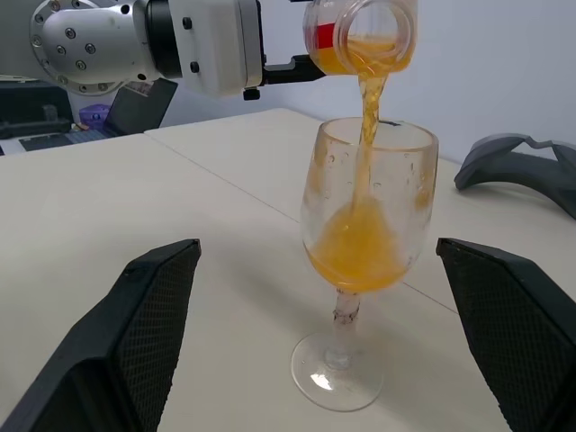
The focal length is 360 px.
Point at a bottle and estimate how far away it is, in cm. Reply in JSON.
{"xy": [361, 51], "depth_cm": 17.7}
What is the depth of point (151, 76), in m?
0.24
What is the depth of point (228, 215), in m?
0.44
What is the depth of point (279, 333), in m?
0.28
